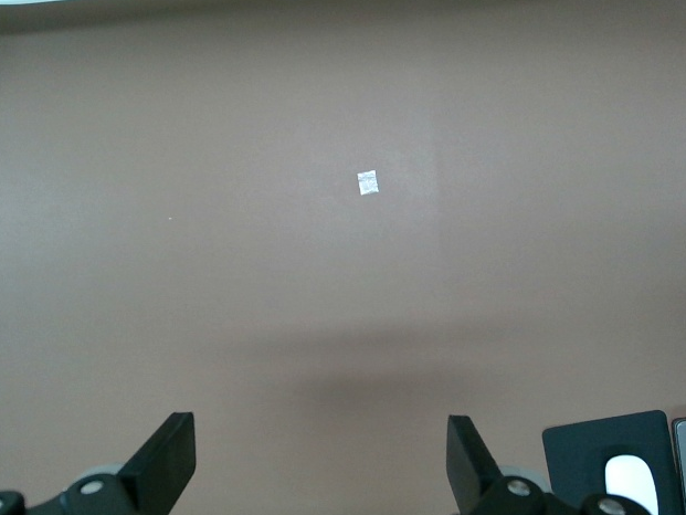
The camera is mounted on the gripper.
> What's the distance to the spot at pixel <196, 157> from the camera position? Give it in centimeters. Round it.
59 centimeters
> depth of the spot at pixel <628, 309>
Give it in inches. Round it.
22 inches
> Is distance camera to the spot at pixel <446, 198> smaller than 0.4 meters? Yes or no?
No
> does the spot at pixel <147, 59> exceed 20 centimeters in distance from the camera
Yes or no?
Yes
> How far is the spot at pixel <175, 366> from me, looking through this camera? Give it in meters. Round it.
0.61 meters
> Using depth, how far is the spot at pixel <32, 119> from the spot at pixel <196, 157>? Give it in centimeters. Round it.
25 centimeters
